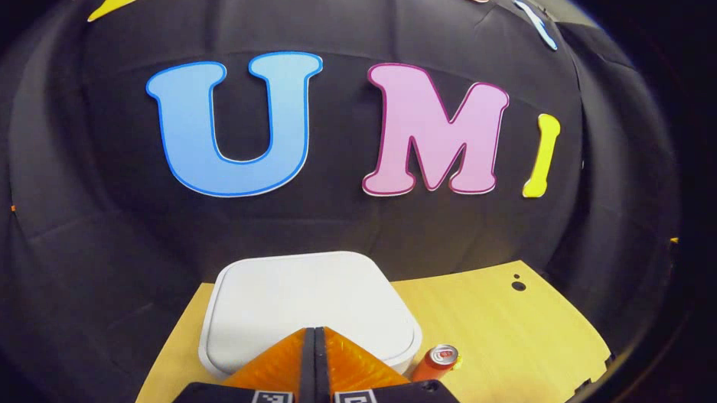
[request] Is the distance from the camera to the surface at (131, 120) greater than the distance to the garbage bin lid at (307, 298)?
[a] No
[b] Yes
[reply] [b]
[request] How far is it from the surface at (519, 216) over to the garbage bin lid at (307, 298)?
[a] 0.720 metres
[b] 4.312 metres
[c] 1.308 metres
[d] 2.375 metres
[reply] [a]
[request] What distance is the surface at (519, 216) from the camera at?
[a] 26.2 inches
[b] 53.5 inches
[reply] [a]
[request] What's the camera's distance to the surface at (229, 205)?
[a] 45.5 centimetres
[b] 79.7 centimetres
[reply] [a]
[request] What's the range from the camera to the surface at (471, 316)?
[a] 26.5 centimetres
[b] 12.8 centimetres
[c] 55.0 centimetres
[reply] [c]
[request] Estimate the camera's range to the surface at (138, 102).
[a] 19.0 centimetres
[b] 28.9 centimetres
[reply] [b]
